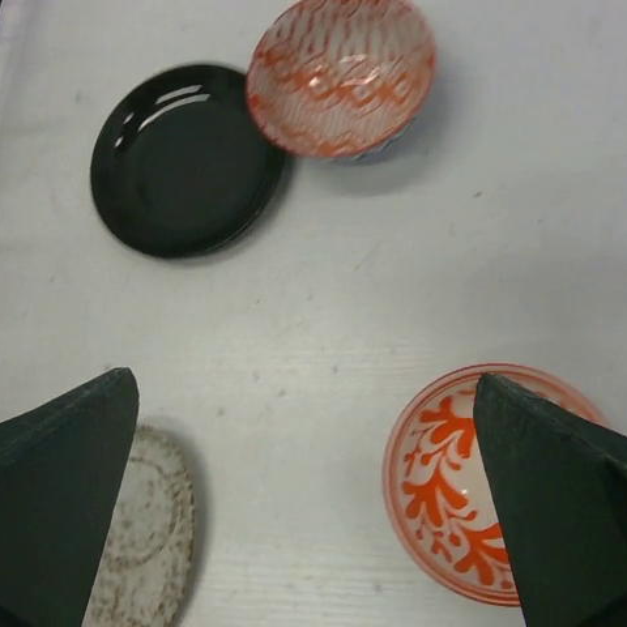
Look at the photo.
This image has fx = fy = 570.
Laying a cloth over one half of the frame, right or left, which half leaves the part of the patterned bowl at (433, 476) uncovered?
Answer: Left
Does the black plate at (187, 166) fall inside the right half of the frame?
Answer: No
